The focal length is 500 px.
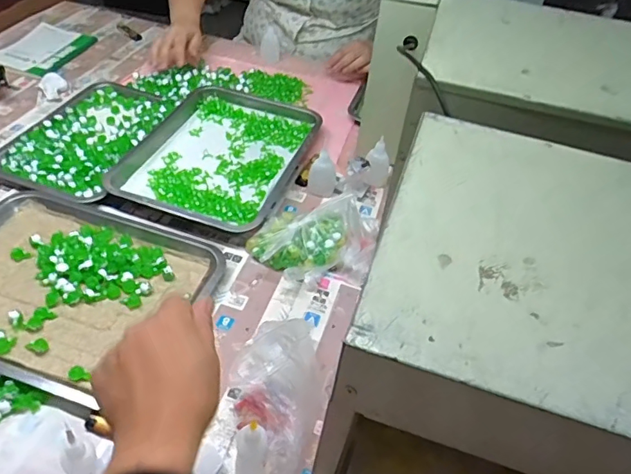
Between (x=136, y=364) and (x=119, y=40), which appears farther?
(x=119, y=40)

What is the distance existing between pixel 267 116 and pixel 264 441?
0.633m

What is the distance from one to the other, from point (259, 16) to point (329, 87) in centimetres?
31.7

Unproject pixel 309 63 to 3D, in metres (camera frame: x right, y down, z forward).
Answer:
(-0.015, -0.401, 1.147)

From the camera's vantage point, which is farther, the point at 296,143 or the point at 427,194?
the point at 296,143

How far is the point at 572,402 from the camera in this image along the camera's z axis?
27.7 centimetres

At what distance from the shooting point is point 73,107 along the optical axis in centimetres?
90.8

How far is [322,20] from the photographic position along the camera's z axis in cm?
112.9

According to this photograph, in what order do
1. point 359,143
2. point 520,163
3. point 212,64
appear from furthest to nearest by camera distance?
point 212,64 → point 359,143 → point 520,163

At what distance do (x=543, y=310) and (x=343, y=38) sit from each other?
0.963 meters

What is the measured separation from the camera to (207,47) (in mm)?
1113

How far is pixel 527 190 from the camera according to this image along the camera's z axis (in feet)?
1.351

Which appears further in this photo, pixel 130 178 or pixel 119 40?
pixel 119 40

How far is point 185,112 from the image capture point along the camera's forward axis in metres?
0.927

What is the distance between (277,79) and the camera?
103.3 centimetres

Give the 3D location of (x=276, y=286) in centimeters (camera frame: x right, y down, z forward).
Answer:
(-5.3, 6.8, 68.1)

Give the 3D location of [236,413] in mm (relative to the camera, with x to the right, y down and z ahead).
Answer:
(-86, 192, 541)

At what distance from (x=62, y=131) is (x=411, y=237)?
729mm

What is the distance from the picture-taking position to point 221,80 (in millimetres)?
1022

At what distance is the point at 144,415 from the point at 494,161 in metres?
0.346

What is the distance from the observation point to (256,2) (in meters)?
1.209

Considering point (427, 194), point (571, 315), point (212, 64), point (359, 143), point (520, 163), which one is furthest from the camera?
point (212, 64)

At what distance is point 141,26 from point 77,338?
863 mm
